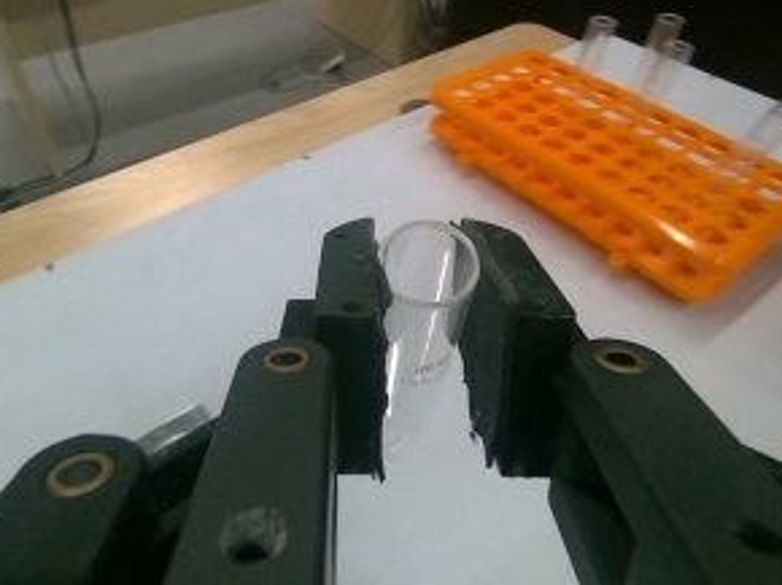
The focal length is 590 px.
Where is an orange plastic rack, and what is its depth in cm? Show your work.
Position in the image: (651, 184)
Edges: (436, 92), (768, 248)
Size in the image = √((768 - 436)² + (248 - 92)²) = 367 px
Real size ≈ 23.9 cm
Distance = focal length × real size / size in the image = 590 × 23.9 / 367 = 38.4 cm
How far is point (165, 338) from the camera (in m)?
0.332
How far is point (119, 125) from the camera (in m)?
1.702
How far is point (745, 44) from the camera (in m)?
1.051
